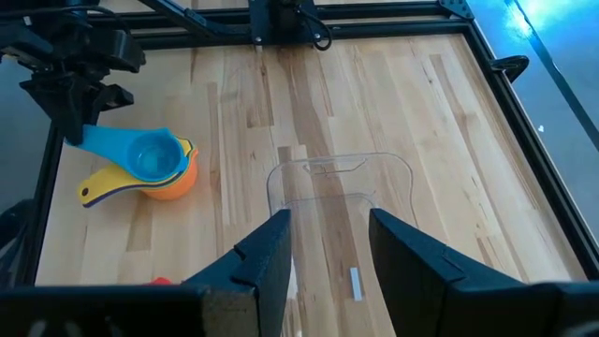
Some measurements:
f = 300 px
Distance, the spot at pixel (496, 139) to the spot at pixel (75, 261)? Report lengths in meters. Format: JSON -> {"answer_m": 0.653}
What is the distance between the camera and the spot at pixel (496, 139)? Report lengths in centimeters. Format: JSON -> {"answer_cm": 51.4}
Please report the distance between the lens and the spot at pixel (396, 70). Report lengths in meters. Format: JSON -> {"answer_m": 0.563}
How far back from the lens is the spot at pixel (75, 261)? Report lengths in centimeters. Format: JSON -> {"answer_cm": 38.0}
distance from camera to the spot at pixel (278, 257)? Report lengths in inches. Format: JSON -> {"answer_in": 2.9}
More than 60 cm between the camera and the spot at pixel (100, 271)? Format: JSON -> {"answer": false}
